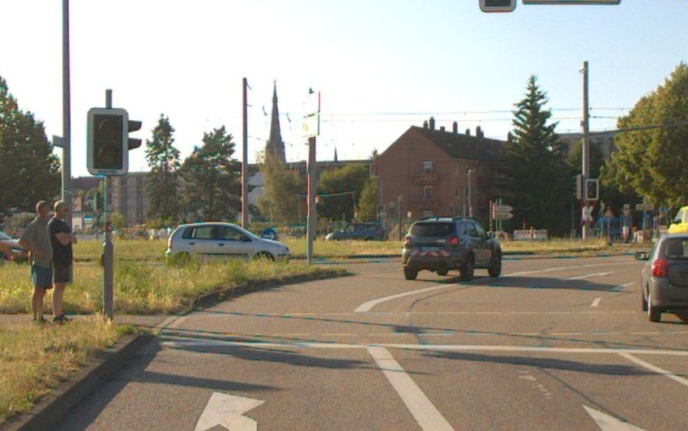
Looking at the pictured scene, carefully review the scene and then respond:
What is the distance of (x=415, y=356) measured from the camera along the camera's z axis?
50.7ft

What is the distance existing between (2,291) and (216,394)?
13650 mm

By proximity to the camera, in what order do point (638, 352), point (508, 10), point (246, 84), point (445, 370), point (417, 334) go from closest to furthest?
point (445, 370)
point (638, 352)
point (417, 334)
point (508, 10)
point (246, 84)

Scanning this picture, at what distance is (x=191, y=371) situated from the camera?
1366cm

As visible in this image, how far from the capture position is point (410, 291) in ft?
96.1

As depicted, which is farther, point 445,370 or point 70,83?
point 70,83

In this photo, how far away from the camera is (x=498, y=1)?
904 inches

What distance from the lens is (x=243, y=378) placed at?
13.0 metres

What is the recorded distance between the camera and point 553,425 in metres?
10.3

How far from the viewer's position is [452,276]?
36.3 m

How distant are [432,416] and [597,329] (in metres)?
9.85

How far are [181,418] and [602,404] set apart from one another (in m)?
3.81

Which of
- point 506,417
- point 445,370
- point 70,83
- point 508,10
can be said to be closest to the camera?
point 506,417

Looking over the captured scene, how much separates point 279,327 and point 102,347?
5.79m

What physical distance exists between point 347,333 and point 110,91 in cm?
536

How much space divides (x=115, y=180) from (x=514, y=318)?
6.93 metres

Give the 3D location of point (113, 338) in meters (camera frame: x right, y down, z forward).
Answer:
(-2.67, 1.36, 15.04)

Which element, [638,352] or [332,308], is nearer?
[638,352]

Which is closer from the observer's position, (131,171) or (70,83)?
(131,171)

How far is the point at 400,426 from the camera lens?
10.1 meters

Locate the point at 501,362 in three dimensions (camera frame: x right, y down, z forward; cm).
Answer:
(179, 159, 1498)

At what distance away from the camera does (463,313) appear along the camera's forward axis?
74.8 ft

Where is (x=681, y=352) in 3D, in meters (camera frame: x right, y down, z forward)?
(4.25, 1.64, 16.66)
